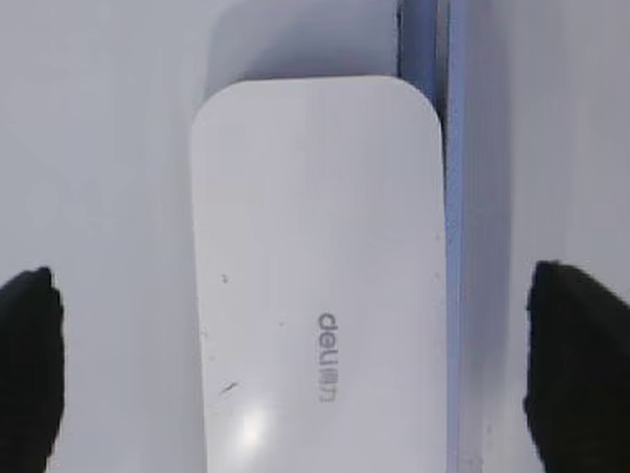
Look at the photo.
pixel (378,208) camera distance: 195 mm
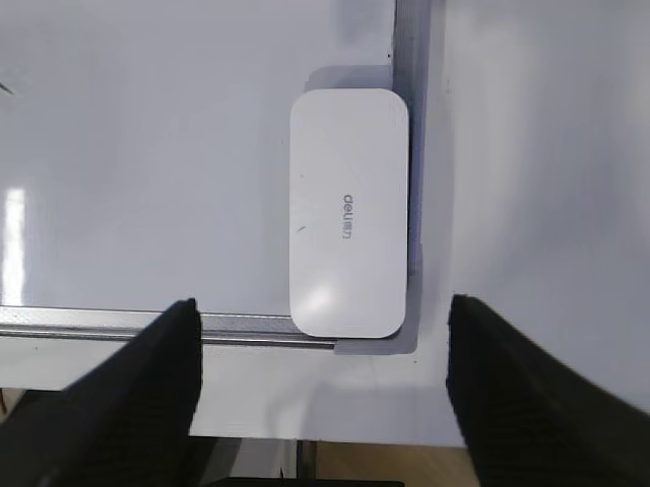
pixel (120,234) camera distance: 292 mm
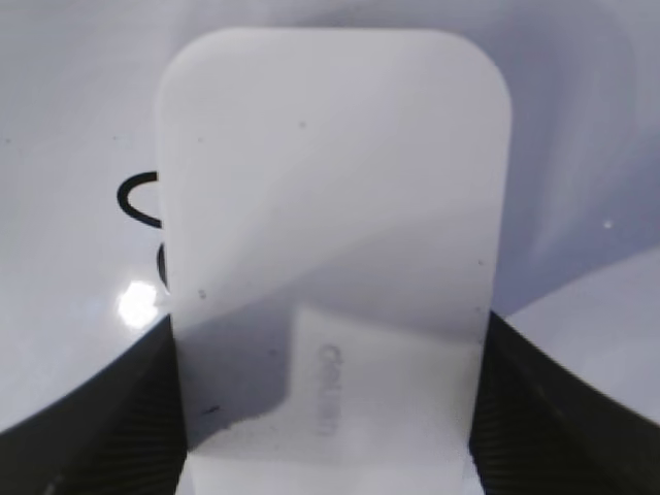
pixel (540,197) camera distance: 120 mm
